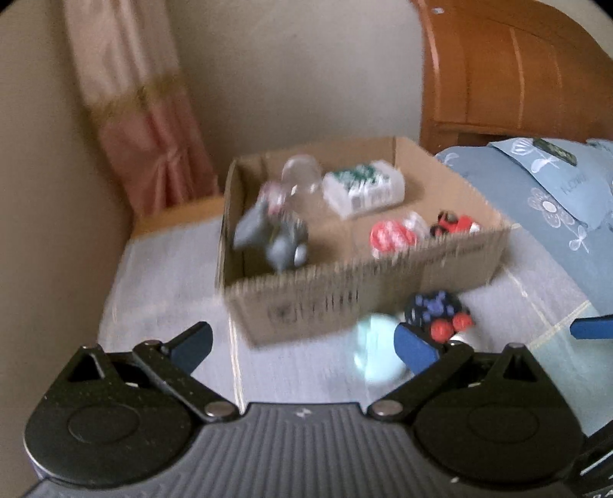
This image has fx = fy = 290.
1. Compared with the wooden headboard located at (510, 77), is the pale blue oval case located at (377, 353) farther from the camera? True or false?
false
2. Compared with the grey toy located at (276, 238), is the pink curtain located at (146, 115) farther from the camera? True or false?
true
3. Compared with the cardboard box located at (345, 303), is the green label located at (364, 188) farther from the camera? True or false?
true
